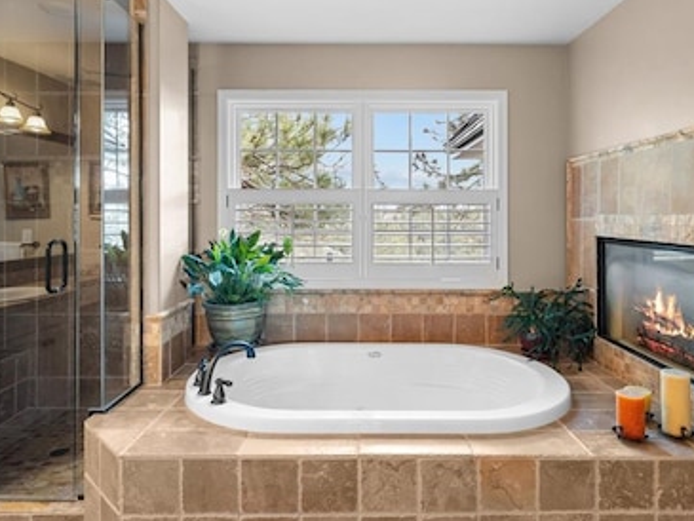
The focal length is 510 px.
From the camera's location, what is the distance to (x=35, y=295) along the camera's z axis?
2.77 meters

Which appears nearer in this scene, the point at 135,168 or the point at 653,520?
the point at 653,520

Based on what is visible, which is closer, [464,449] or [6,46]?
[464,449]

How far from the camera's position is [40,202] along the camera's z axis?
8.59 ft

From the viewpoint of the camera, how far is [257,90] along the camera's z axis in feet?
9.54

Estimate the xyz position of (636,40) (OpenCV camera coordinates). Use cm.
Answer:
(128, -98, 213)

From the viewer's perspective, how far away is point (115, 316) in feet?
7.75

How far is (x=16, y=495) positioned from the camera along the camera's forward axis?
218cm

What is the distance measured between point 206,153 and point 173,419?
5.11 feet

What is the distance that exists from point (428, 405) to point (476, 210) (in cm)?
114

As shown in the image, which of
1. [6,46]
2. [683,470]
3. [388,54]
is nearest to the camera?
[683,470]

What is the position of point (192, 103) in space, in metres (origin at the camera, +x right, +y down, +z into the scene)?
(-0.88, -0.92, 2.93)

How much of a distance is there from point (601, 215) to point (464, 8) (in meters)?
1.23

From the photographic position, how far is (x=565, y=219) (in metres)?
2.91

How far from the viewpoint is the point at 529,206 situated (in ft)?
9.63

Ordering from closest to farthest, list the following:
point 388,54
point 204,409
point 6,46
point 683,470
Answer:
point 683,470
point 204,409
point 6,46
point 388,54

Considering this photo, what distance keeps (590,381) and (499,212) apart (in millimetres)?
1045

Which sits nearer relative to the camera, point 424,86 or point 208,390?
point 208,390

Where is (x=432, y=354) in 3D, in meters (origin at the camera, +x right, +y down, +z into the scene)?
(0.46, 0.49, 2.73)

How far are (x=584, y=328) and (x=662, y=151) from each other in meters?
1.00

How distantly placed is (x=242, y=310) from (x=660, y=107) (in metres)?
2.12

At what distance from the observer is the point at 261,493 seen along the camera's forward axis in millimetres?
1707

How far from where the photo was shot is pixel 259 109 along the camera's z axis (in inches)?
118
